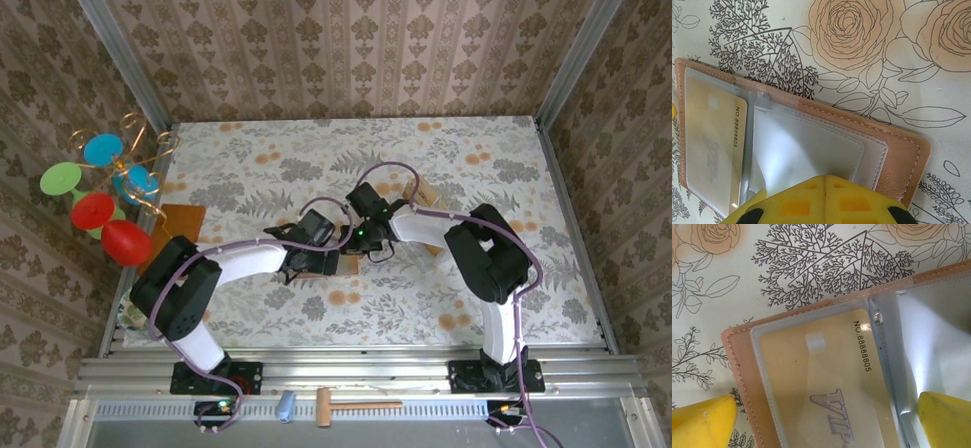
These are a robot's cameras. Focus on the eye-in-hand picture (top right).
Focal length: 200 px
Which one is more in the foreground, the point at (906,67) or the point at (686,128)? Reply in plain English. -> I'd say the point at (906,67).
The card holder located at (903,155): more than 5.6 centimetres from the lens or not? Return a boolean. -> true
Estimate the camera's range to the point at (891,119). Reply in plain English. -> 8.1 centimetres, roughly.
Of the point at (767,21) and the point at (788,223), which is a longer way from the camera? Reply in plain English. -> That would be the point at (767,21).
What's the distance from my viewpoint to the point at (870,27)? Reply in plain English. -> I'd say 7.8 centimetres.
